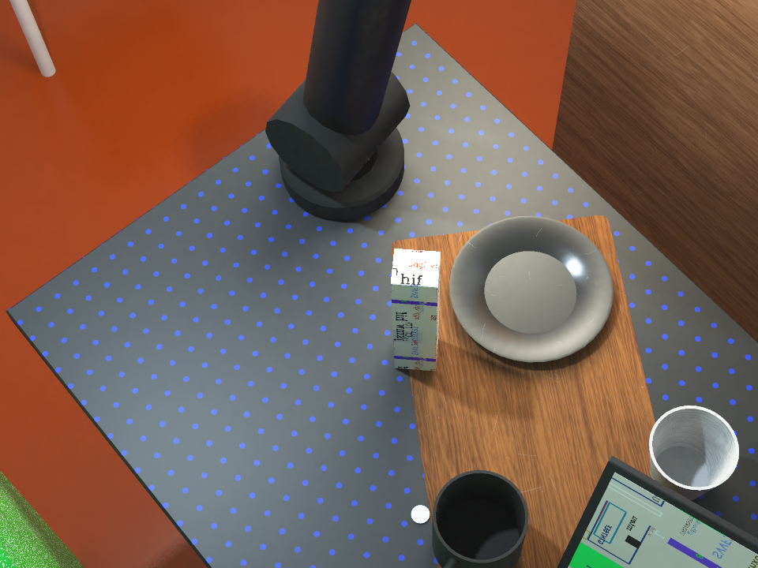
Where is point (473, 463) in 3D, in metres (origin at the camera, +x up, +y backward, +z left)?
(-0.185, -1.383, -0.097)

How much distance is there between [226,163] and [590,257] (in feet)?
1.410

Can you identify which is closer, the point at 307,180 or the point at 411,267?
the point at 411,267

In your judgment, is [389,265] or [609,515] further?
[389,265]

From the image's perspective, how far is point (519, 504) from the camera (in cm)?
129.3

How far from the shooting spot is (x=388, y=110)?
142.9 cm

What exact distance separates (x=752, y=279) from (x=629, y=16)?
45.3 cm

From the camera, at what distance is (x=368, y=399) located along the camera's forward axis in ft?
4.652

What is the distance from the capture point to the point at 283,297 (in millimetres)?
1474

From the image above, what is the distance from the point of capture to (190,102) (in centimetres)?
252.9

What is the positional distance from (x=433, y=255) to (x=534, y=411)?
0.242m

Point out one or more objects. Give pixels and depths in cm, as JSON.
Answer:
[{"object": "plate", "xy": [530, 289], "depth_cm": 146.4}, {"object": "cup", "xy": [692, 450], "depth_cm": 137.8}]

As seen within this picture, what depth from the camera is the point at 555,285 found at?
4.807ft

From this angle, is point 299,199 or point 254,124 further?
point 254,124

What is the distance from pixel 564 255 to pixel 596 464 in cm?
23.8

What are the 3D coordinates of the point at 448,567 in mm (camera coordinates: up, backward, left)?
(-265, -1258, -65)

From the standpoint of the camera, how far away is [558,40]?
8.425 ft

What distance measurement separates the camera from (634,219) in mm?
2198
